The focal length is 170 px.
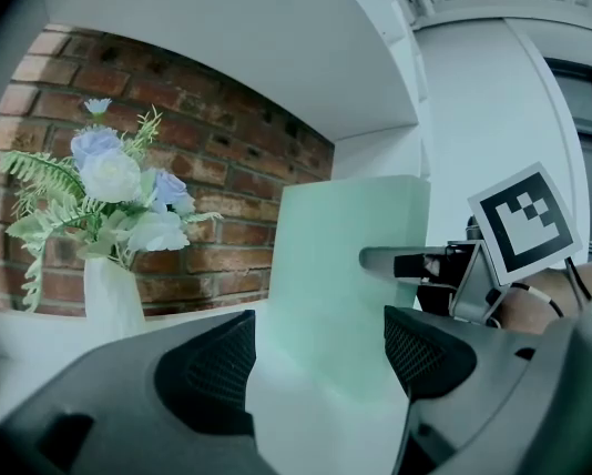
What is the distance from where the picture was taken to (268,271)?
43.7cm

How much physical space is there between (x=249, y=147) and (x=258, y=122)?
6.8 cm

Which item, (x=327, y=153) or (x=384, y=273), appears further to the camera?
(x=327, y=153)

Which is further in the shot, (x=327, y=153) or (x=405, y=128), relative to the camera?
(x=327, y=153)

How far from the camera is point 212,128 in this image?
0.946 ft

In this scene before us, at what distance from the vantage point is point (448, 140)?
1.356 ft

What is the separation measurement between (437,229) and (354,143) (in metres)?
0.405

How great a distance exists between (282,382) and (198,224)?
31.9cm

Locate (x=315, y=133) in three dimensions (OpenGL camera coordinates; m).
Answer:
(0.055, 0.323, -0.466)

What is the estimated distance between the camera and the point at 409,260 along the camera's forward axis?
0.121 metres

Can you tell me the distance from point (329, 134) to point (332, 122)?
0.055m

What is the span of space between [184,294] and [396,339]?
36.8 cm

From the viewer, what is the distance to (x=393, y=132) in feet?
0.981

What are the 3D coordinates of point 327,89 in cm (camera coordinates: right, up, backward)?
(5.0, 26.8, -23.7)

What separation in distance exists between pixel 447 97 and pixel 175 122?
35.93 inches

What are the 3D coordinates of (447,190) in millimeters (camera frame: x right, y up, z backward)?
(517, 159, -431)

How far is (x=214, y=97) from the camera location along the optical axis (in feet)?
0.888

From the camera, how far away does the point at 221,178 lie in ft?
1.063

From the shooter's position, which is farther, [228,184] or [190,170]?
[228,184]

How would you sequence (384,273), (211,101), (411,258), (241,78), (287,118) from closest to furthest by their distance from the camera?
(411,258)
(384,273)
(241,78)
(211,101)
(287,118)

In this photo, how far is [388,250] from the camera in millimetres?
139

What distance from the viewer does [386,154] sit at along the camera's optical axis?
0.313 m

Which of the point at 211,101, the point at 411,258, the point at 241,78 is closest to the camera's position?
the point at 411,258
